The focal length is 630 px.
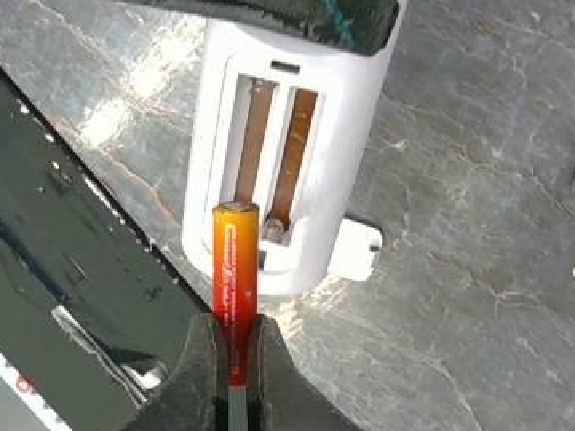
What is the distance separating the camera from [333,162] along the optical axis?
0.158m

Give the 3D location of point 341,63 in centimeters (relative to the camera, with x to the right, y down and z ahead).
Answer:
(1.2, -3.4, 14.5)

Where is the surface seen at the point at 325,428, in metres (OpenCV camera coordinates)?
(0.005, 0.028, 0.081)

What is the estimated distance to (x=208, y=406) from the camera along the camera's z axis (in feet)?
0.298

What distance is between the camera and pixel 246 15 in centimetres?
13.1

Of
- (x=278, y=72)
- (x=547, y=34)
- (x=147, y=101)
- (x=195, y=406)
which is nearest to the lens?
(x=195, y=406)

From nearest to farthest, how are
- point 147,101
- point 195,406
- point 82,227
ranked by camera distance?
point 195,406 < point 147,101 < point 82,227

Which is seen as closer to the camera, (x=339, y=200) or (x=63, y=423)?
(x=339, y=200)

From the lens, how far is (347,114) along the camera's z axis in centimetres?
15.2

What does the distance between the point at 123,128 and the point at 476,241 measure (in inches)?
6.87

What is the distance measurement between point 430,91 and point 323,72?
0.142 m

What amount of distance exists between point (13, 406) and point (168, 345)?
0.360 ft

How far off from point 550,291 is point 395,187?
84 millimetres

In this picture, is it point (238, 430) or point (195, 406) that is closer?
point (195, 406)

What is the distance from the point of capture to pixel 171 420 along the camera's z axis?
83 mm

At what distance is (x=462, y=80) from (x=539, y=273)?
0.306ft

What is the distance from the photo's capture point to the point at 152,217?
12.27 inches

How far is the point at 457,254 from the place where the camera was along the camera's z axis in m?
0.291

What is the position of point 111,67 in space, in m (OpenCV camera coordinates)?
(-0.084, -0.070, 0.297)

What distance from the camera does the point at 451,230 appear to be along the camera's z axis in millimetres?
289

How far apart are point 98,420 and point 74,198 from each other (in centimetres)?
12.8

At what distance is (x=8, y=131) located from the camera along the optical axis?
1.024 feet

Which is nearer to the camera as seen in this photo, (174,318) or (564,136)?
(564,136)
